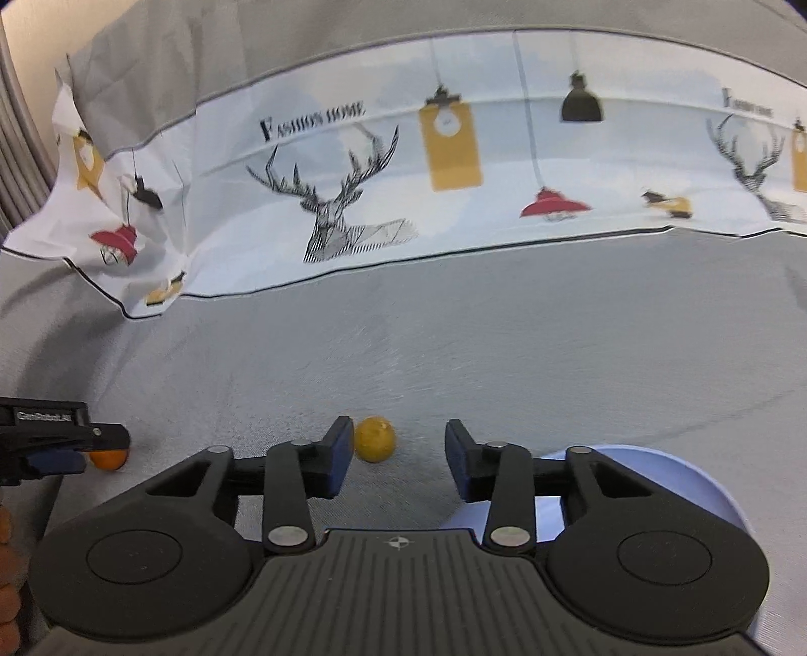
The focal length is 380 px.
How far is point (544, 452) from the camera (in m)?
0.214
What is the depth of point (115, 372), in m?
0.341
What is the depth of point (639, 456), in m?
0.173
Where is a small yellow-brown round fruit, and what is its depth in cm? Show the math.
Location: (373, 438)
Opposite edges: (375, 416), (375, 462)
Size in pixels = 462 − 416 = 46 px
Actual size ≈ 2.9 cm
Depth = focal length × actual size ÷ size in pixels = 380 × 2.9 ÷ 46 = 24.0 cm
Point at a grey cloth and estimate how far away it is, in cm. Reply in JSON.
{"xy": [668, 342], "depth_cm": 23.8}
